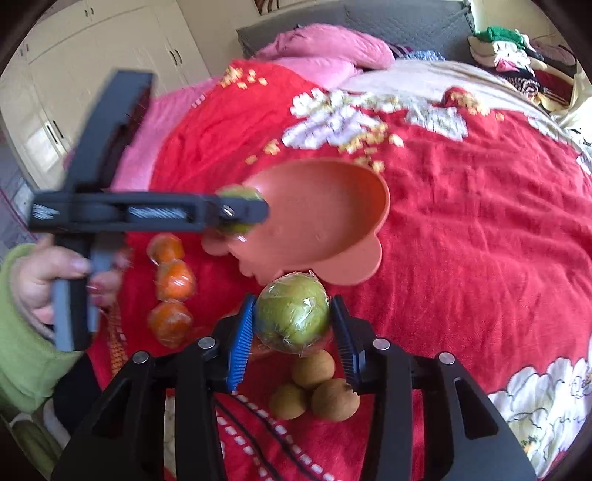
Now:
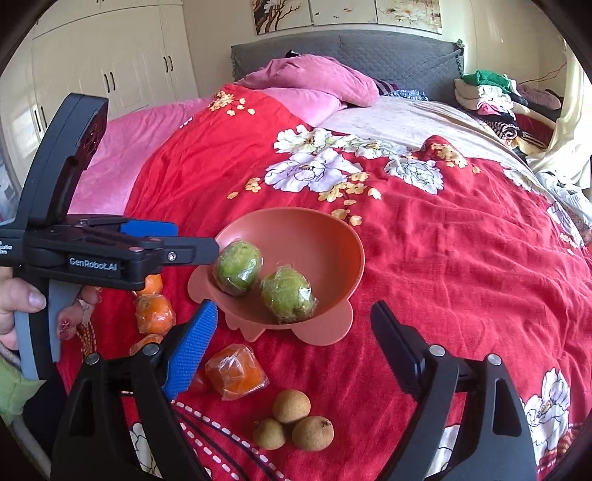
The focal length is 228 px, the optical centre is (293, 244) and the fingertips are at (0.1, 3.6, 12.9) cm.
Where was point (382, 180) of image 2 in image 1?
[403, 127]
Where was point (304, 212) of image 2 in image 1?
[324, 162]
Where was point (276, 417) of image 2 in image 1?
[296, 381]
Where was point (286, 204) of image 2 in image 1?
[305, 158]
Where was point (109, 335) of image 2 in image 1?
[131, 308]
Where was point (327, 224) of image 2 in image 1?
[349, 171]
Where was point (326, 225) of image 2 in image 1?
[348, 171]
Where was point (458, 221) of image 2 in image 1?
[487, 162]
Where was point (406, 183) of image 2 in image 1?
[428, 130]
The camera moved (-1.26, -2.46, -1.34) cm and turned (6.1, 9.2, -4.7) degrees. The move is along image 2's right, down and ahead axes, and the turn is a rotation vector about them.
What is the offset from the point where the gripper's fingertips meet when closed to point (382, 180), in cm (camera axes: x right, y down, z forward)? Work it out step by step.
Same point in image 1: (403, 127)
Lens distortion: too large to triangulate
Depth by eye ≈ 30.1 cm
Right of the camera ≈ 12.9 cm
Down from the camera ≈ -9.3 cm
Offset = (right, down, depth) - fingertips = (12.9, -9.3, 30.1) - (0.1, 3.6, 12.9) = (12.8, -12.9, 17.2) cm
Is that point where the fingertips would close? no
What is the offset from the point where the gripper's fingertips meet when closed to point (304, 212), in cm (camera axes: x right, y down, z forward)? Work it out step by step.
Same point in image 1: (324, 162)
Lens distortion: too large to triangulate
Depth by eye ≈ 24.6 cm
Right of the camera = (x - centre x) · depth / focal length = (304 - 293) · 24.6 / 228 = 1.2 cm
Down from the camera = (y - centre y) · depth / focal length = (212 - 244) · 24.6 / 228 = -3.5 cm
Offset = (right, down, depth) - fingertips = (1.2, -3.5, 24.6) - (0.1, 3.6, 12.9) = (1.1, -7.1, 11.7) cm
Is that point where the fingertips would close? no
